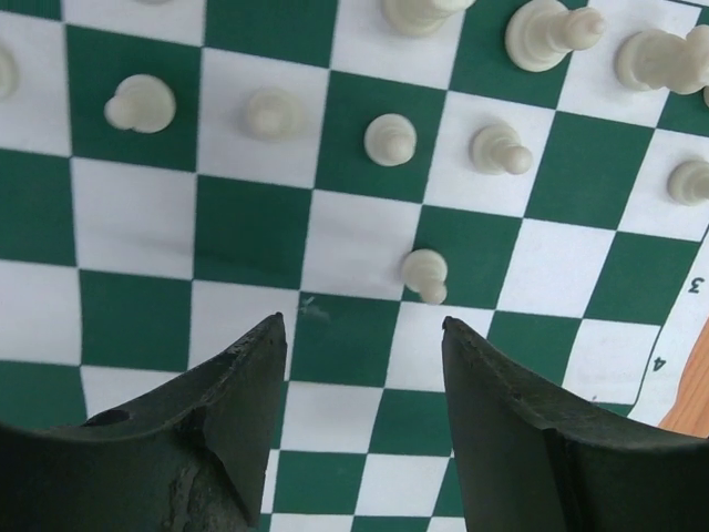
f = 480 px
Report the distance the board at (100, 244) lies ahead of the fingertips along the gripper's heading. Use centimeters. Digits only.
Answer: 2.4
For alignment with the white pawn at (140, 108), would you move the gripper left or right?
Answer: left
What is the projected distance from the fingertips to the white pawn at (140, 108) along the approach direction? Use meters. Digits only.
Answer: 0.037
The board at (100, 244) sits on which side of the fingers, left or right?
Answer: left
